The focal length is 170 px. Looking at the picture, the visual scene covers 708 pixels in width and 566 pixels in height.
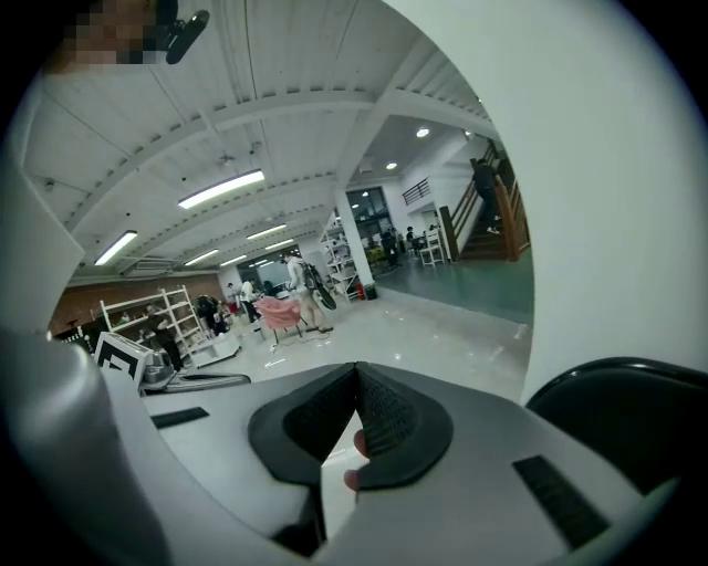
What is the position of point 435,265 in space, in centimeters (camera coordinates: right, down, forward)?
(183.5, -33.1, 365.6)

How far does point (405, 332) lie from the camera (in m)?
2.018

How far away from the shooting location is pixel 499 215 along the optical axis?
2.752 meters

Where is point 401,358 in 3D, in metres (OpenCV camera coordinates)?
(0.455, 0.796, 1.572)

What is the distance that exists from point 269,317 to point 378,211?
3949 millimetres

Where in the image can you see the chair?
(631, 415)

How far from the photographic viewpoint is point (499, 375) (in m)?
0.913

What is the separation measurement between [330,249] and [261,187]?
1.978 m

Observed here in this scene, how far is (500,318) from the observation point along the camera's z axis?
1164mm

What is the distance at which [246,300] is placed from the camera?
394.7cm

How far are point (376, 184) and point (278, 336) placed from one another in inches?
184.88

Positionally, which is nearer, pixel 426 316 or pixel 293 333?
pixel 426 316

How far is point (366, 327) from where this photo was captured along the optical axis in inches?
97.93

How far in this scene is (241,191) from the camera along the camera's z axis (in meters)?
2.522

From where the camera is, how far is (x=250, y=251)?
4.154 metres

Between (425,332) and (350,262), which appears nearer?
(425,332)

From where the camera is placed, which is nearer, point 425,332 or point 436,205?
point 425,332

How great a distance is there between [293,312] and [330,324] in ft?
2.305
